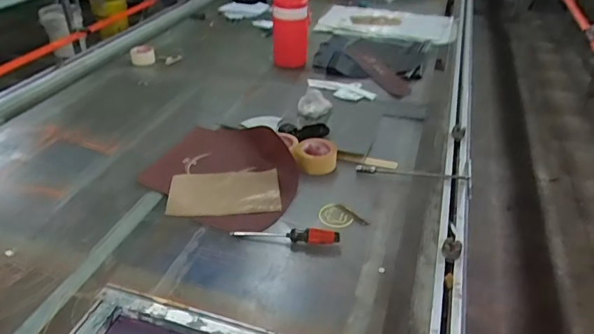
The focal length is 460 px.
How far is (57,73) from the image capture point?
61.81 inches

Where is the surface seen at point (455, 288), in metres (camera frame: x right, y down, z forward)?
(0.290, 0.222, 0.846)

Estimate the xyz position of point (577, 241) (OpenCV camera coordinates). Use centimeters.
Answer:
(108.6, 28.8, 179.6)

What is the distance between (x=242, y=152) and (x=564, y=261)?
1353mm

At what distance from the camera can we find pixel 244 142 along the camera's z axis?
121.7cm

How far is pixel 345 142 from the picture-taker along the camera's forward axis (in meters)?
1.433

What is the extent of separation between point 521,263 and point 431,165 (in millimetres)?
886

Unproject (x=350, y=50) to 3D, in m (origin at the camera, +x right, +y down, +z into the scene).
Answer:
(0.208, -0.453, 1.809)

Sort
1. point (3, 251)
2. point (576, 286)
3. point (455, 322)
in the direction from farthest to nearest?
point (576, 286)
point (3, 251)
point (455, 322)

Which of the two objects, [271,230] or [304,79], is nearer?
[271,230]

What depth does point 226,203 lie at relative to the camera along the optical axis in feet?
3.527

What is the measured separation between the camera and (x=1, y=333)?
82.4cm

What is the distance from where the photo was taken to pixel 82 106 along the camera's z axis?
4.939 ft

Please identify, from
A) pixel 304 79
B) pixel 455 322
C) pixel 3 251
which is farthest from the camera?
pixel 304 79

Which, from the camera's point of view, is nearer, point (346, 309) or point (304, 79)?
point (346, 309)

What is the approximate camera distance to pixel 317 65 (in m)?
1.710

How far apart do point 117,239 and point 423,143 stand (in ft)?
2.942

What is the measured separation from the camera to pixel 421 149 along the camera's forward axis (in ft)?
4.570

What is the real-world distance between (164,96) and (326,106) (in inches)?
21.68

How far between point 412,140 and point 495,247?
95.0 cm

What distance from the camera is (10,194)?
112.8 cm

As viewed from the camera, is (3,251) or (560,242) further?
(560,242)

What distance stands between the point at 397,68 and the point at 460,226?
0.832m
